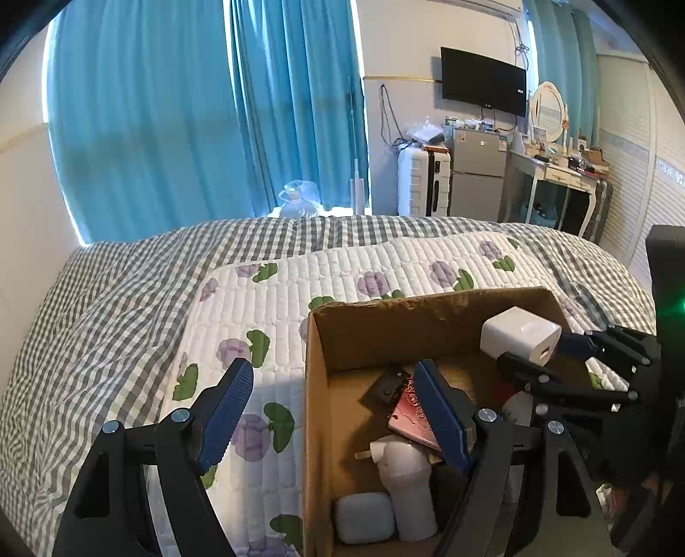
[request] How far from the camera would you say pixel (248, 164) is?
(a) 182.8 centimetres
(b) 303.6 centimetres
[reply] a
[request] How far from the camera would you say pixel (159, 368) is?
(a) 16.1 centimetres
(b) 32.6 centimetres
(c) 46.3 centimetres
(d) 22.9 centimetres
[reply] d
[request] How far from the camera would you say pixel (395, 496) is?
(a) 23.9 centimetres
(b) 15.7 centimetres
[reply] b
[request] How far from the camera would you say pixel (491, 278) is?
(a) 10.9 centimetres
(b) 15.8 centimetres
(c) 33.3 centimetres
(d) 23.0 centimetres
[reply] c
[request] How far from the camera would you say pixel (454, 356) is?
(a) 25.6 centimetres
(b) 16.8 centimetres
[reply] a
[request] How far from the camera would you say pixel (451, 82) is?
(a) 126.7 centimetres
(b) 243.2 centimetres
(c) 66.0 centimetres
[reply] a
